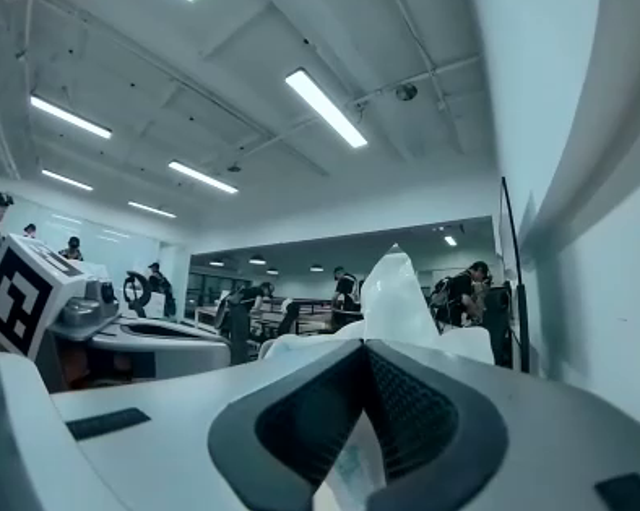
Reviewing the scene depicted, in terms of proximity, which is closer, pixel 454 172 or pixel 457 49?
pixel 457 49

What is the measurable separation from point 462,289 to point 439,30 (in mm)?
2478

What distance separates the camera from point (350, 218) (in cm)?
394.1

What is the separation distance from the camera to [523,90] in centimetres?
60.7

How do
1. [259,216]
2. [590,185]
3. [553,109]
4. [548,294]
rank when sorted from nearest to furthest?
[553,109], [590,185], [548,294], [259,216]

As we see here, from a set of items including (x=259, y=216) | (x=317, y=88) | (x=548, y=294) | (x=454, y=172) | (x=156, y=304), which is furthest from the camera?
(x=259, y=216)

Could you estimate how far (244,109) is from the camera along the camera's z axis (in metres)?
2.92

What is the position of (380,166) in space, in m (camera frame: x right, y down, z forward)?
(0.960, -1.440, 3.696)

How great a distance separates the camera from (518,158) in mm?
1037

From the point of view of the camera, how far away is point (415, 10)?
1183 millimetres

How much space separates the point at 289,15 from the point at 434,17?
3.794 ft

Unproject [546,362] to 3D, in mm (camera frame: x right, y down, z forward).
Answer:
(1742, 956, 1420)

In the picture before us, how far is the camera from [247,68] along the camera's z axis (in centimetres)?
225.9

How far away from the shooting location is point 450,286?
2.35 m

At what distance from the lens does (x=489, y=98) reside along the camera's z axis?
1575mm

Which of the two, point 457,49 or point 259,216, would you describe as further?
point 259,216

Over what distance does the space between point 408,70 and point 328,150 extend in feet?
6.21

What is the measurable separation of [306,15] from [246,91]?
1378mm

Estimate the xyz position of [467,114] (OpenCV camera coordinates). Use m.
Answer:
(1.605, -1.562, 2.121)

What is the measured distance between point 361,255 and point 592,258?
4.89m

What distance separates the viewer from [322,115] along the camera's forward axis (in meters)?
2.17

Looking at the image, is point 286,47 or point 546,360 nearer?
point 546,360

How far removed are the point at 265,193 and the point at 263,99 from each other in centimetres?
260.5
